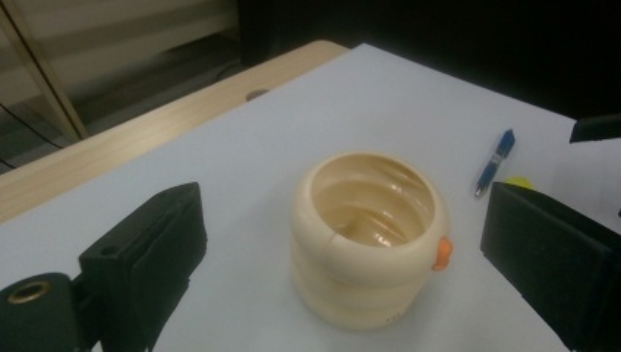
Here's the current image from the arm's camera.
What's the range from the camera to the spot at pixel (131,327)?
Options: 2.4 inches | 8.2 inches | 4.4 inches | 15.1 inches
2.4 inches
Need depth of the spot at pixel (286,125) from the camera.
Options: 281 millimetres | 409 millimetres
409 millimetres
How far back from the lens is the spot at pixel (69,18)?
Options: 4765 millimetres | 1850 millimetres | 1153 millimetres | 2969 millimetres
1153 millimetres
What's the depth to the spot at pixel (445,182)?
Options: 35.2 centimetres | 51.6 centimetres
35.2 centimetres
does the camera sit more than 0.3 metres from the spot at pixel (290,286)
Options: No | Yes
No
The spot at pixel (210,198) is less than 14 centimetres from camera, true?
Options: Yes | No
No
